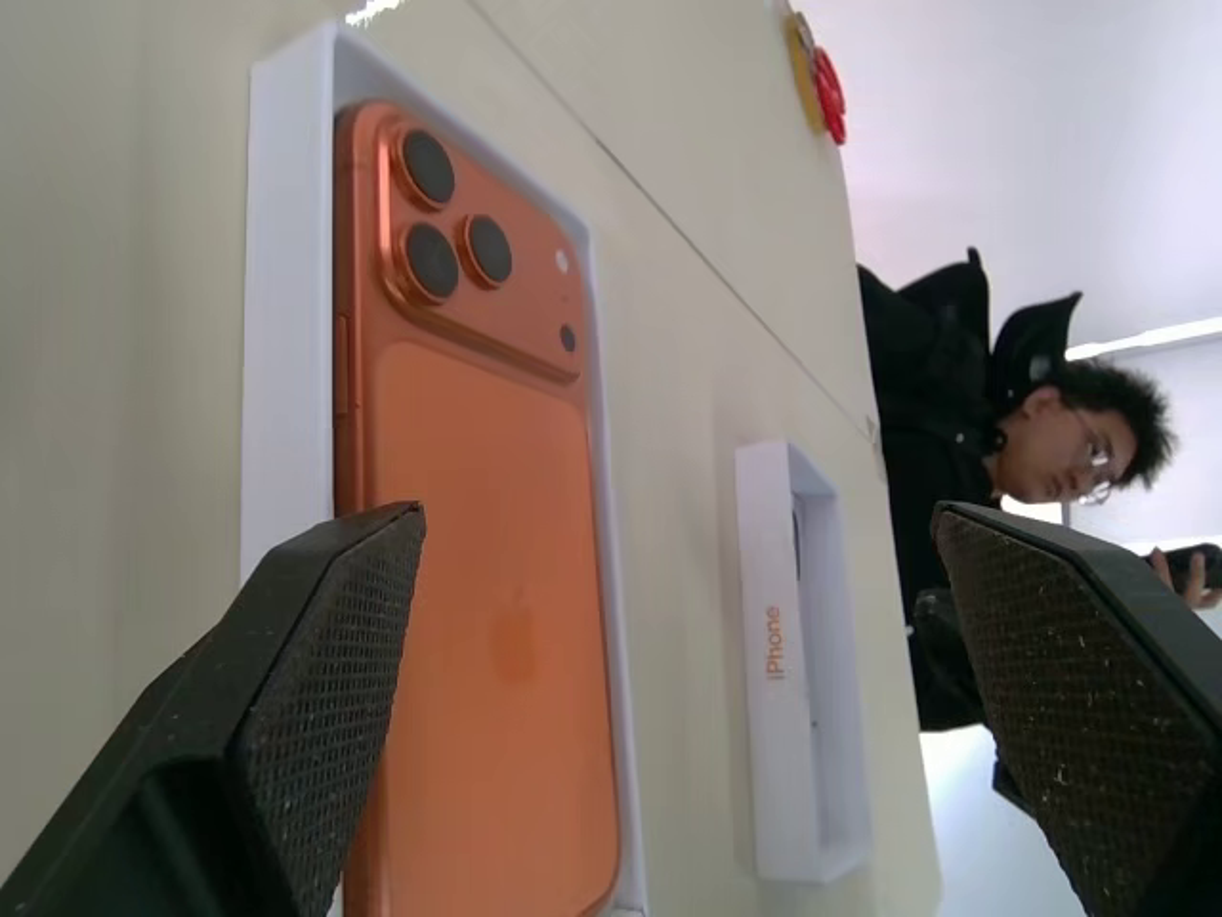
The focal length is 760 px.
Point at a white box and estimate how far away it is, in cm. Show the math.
Location: (799, 644)
Edge pixels: (791, 446), (815, 881)
Span in pixels = √((815 - 791)² + (881 - 446)²) = 436 px
Physical span ≈ 18.3 cm
Depth = focal length · physical span / span in pixels = 760 · 18.3 / 436 = 31.9 cm
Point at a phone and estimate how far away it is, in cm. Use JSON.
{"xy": [461, 291], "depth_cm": 15.1}
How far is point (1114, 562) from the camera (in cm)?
7.3
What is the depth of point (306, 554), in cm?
7.5
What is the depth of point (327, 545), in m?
0.078
